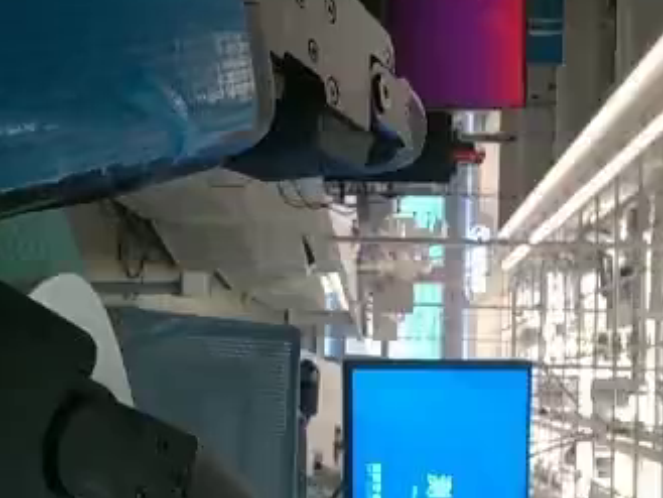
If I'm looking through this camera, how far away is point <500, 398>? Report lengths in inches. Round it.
59 in
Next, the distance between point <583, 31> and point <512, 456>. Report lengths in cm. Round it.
393 cm
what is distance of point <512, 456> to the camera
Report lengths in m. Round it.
1.50 m
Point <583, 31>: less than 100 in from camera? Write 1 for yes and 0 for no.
0
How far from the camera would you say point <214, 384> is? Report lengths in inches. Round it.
47 in
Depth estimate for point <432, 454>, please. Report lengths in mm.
1498 mm
